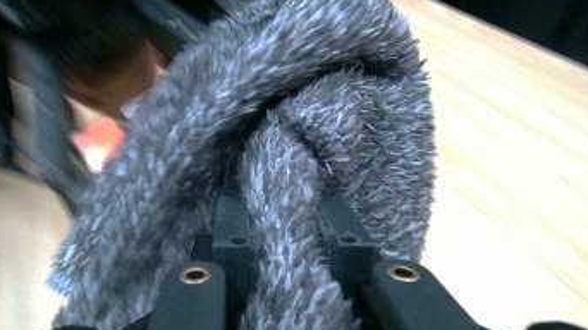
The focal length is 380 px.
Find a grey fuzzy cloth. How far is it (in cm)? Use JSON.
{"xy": [294, 153], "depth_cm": 8.8}
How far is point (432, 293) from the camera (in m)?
0.07
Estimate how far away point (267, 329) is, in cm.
7.1
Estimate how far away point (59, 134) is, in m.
0.12
